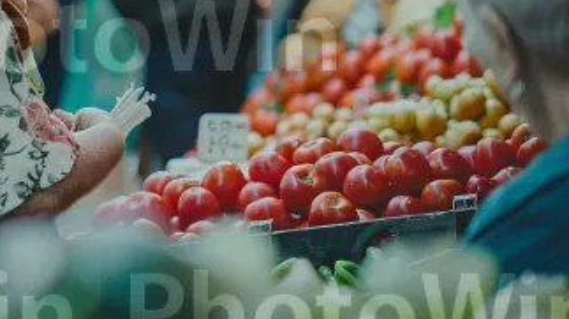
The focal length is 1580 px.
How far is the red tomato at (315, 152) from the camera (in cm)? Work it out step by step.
Edges: (291, 158), (334, 145)
True span ≈ 9.8 cm
Apparent span = √((334 - 291)² + (158 - 145)²) = 45 px
Distance = focal length · true span / apparent span = 1580 · 9.8 / 45 = 344.1 cm
